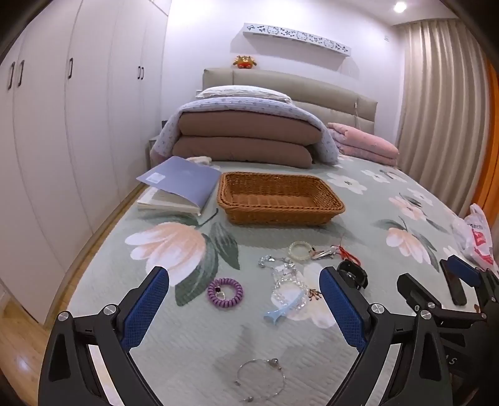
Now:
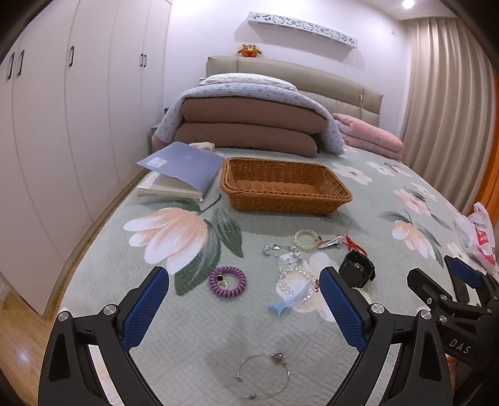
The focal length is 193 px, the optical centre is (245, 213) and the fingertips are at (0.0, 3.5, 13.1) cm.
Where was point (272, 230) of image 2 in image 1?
[267, 243]
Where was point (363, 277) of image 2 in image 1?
[355, 285]
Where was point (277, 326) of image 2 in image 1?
[273, 333]
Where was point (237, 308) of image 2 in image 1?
[235, 317]
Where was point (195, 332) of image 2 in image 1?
[196, 340]
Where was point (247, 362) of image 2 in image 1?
[244, 367]
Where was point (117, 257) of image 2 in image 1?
[119, 269]
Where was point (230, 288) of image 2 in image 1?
[227, 298]
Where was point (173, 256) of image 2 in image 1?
[174, 268]
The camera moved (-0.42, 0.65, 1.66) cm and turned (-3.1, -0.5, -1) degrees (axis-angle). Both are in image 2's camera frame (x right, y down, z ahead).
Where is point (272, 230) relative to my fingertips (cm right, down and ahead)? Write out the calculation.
In image 1: (267, 243)
Lens distortion: small
Without the rotation = (267, 243) rotated by (3.1, 0.5, 1) degrees = (268, 233)
Parallax in x = 268 - 272 = -4 px, too small to triangulate
Depth ≈ 36.6 cm
Right of the camera = (x - centre x) × depth / focal length = (272 - 245) × 36.6 / 193 = 5.1 cm
Down from the camera = (y - centre y) × depth / focal length = (230 - 213) × 36.6 / 193 = 3.2 cm
From the fingertips = (right, down, depth) - fingertips = (5.1, 3.2, 36.6) - (0.0, 3.5, 13.1) = (5.1, -0.3, 23.5) cm
Between the fingers? no
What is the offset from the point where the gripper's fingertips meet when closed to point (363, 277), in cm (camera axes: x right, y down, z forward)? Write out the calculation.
In image 1: (355, 285)
Lens distortion: too large to triangulate
Depth ≈ 24.8 cm
Right of the camera ≈ 18.4 cm
Down from the camera ≈ 10.0 cm
From the fingertips = (right, down, depth) - fingertips = (18.4, 10.0, 24.8) - (0.0, 3.5, 13.1) = (18.4, 6.5, 11.7) cm
Between the fingers? no
